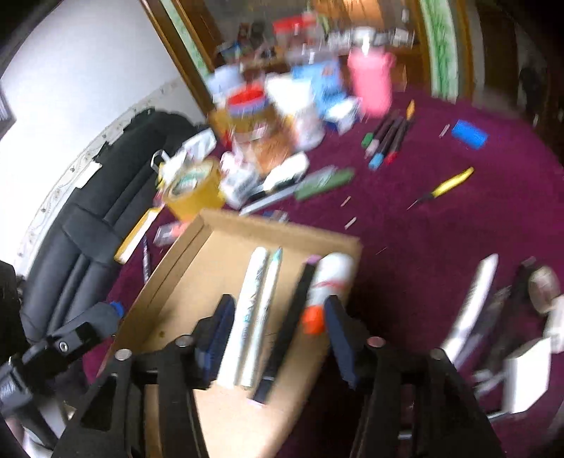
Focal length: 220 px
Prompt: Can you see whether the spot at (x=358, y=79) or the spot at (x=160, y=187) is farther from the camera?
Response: The spot at (x=160, y=187) is deeper.

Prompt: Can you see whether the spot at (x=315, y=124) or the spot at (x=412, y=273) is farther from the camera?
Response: The spot at (x=315, y=124) is deeper.

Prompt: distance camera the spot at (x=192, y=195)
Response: The depth is 28.4 cm.

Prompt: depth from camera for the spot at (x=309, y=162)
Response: I'd estimate 31.1 cm.

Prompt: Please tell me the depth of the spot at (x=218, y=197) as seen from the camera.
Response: Close to 30.8 cm.

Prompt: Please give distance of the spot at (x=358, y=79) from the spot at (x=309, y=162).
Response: My estimate is 22.0 cm.

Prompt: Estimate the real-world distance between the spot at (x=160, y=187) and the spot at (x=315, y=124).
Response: Close to 98.1 cm.

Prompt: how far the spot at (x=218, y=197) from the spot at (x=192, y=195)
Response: Looks like 4.1 cm.

